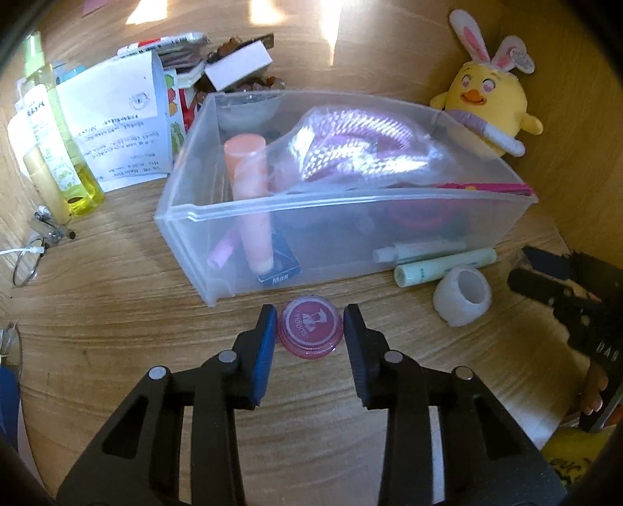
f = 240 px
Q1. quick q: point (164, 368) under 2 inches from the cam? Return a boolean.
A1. false

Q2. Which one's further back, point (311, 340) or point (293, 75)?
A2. point (293, 75)

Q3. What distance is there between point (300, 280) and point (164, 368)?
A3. 3.7 inches

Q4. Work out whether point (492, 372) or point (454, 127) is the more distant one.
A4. point (454, 127)

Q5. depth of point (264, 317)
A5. 4.2 inches

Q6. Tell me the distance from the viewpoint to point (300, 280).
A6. 5.7 inches

